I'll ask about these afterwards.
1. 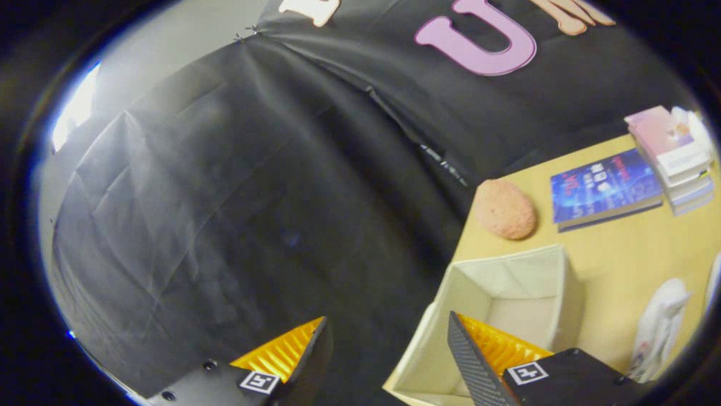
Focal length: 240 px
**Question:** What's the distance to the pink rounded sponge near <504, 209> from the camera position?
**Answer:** 0.438 m

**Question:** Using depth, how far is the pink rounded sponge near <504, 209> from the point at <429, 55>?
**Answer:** 0.576 m

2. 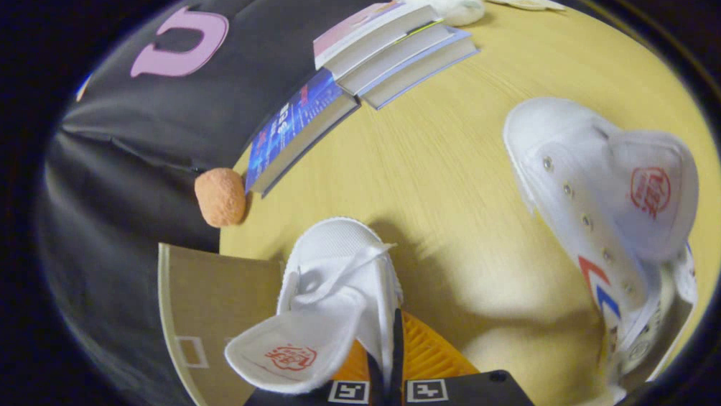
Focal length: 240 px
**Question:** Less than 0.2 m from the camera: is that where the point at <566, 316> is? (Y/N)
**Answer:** Y

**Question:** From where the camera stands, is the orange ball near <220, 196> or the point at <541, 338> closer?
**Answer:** The point at <541, 338>

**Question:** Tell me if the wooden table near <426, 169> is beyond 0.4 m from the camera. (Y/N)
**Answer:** N

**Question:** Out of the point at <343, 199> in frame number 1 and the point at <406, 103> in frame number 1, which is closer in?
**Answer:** The point at <343, 199> in frame number 1

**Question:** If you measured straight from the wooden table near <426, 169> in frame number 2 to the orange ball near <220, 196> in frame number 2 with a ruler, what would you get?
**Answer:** 0.410 m

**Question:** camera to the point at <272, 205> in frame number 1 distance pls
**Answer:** 0.584 m

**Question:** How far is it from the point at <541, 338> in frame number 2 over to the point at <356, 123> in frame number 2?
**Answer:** 0.334 m

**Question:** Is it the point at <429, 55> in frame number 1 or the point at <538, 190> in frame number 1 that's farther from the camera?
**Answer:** The point at <429, 55> in frame number 1

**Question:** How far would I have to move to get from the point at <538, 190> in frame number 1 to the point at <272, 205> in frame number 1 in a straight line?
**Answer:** 0.700 m

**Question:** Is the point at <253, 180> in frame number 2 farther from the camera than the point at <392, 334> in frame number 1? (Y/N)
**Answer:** N

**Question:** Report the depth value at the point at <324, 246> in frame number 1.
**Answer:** 0.599 m

